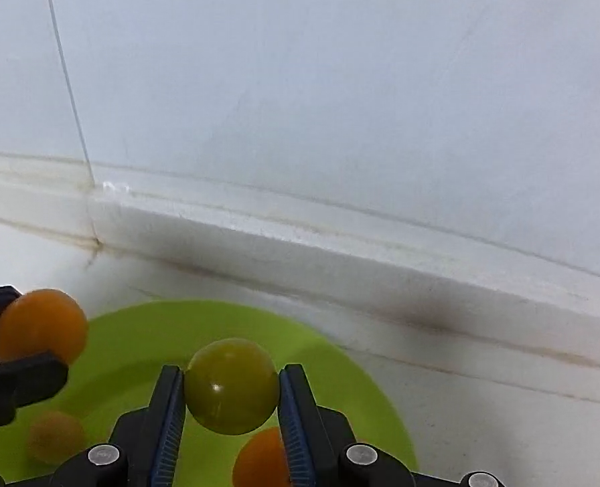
[request] Okay, the raised ledge at 359,261 versus the green-yellow round fruit at 230,384: which one's closer to the camera? Format: JSON
[reply] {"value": "green-yellow round fruit"}
[request] Does the surface at 467,246 sit beyond the 10 centimetres mark from the camera? Format: JSON
[reply] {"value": true}
[request] Depth reading at the surface at 258,13? (Unit: centimeters) Format: JSON
[reply] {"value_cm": 16.2}
[request] The surface at 52,237 closer than 20 centimetres to the lens? Format: JSON
[reply] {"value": false}
[request] In three-dimensional space, how far apart are the green-yellow round fruit at 230,384 and the raised ledge at 359,261? (Unit: centimeters) Format: JSON
[reply] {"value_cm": 13.7}
[request] please estimate depth for the surface at 56,230
(Unit: centimeters) Format: JSON
[reply] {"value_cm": 27.5}
[request] How far back from the lens is the surface at 248,167? (Unit: centimeters) Format: JSON
[reply] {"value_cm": 22.2}
